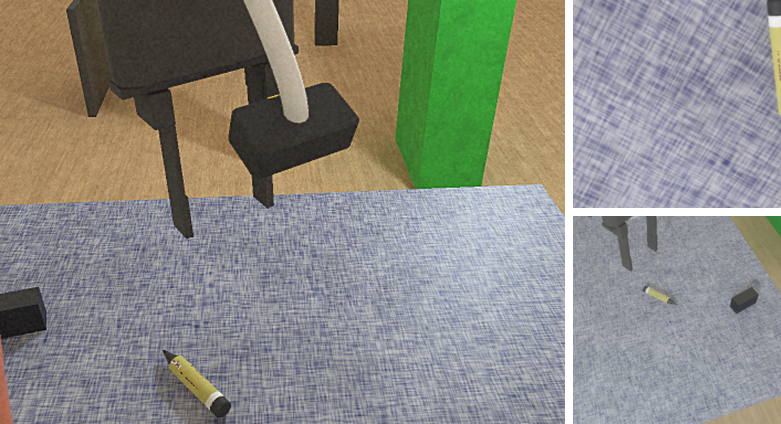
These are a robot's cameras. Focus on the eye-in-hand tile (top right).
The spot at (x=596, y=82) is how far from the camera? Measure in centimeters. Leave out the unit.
25.5
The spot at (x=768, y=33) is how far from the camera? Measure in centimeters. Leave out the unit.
24.1
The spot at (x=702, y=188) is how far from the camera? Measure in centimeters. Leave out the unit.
27.8
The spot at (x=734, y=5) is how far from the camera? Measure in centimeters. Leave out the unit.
23.7
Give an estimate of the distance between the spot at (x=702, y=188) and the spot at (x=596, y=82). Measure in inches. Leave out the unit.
3.8
